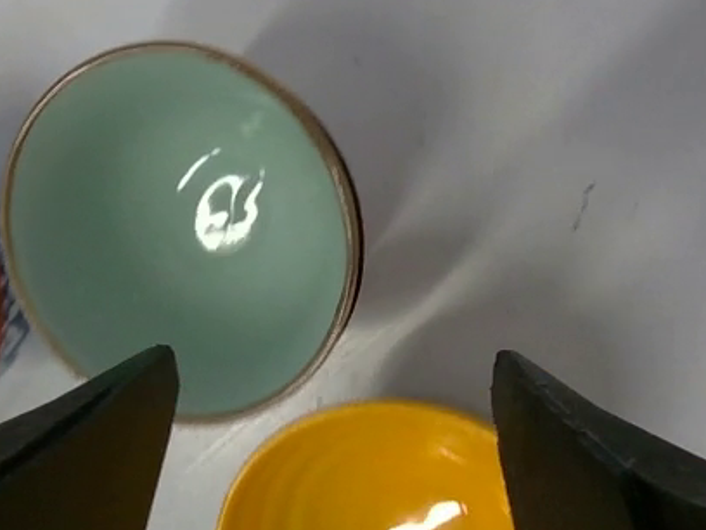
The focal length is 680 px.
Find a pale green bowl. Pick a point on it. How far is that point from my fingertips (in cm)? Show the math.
Where the fingertips would meet: at (329, 366), depth ≈ 14.9 cm
Pale green bowl: at (180, 212), depth ≈ 25.0 cm
Forward = object depth − fingertip depth = 25.0 − 14.9 = 10.1 cm
Right of the fingertips ≈ -5.8 cm
Down from the fingertips ≈ -4.4 cm
Distance = √(forward² + right² + down²) = √(10.1² + (-5.8)² + (-4.4)²) = 12.5 cm
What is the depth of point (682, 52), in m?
0.227
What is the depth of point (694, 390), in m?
0.244
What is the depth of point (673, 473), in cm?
7.9
